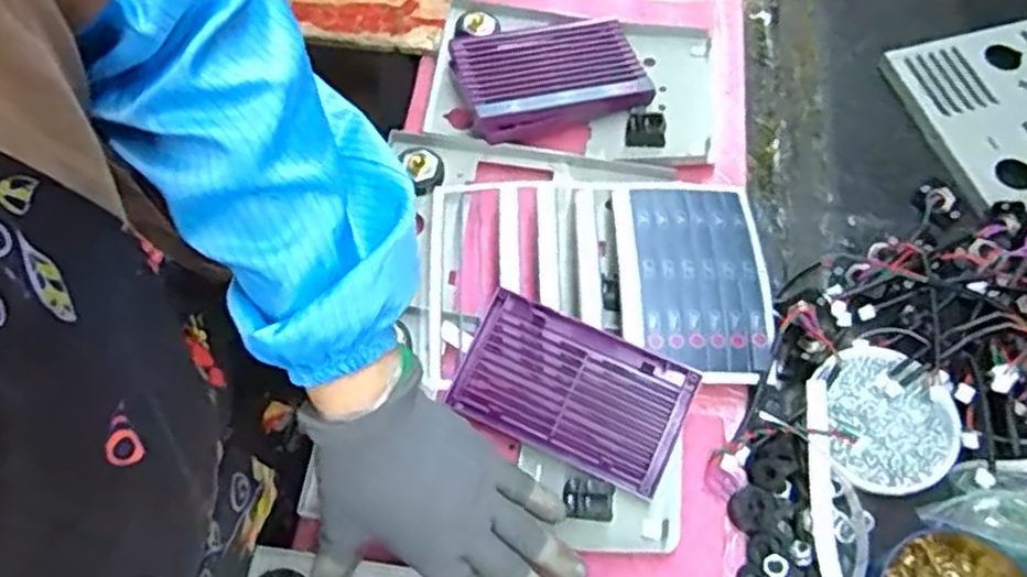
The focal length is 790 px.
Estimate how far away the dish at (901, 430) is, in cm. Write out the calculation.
Edges: (893, 350), (893, 496)
True size ≈ 9.7 cm
Apparent size = 496 − 350 = 146 px
Depth = focal length × true size ÷ apparent size = 790 × 9.7 ÷ 146 = 52.5 cm
